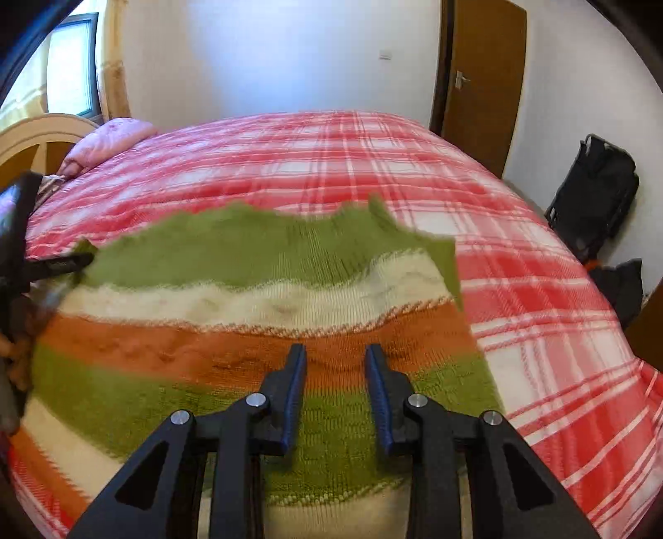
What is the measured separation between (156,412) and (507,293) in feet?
0.787

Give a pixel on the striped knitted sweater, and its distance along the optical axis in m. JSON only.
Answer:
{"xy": [248, 331], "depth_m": 0.125}

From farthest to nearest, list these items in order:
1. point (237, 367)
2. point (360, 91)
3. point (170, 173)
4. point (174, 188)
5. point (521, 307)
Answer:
point (360, 91) → point (170, 173) → point (174, 188) → point (521, 307) → point (237, 367)

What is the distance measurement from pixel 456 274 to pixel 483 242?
0.092 metres

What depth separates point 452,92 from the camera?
1.371m

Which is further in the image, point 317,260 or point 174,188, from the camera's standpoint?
point 174,188

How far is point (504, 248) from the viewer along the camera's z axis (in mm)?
211

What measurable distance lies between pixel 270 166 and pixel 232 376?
335mm

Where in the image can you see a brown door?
(485, 83)

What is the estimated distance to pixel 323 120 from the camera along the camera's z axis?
68.3 cm

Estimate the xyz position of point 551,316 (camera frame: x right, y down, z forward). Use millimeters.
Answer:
(175, 24, 150)

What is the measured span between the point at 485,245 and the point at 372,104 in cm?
194.6

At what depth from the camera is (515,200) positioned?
12.15 inches

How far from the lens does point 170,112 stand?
1.423 meters

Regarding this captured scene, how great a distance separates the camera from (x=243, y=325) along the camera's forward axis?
0.127 meters

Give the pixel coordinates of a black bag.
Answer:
(592,194)

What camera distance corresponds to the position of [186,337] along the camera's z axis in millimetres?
118

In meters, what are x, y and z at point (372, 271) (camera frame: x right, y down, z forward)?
(0.023, -0.009, 0.152)

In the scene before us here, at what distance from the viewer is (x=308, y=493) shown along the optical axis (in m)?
0.079

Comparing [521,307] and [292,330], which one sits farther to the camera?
[521,307]
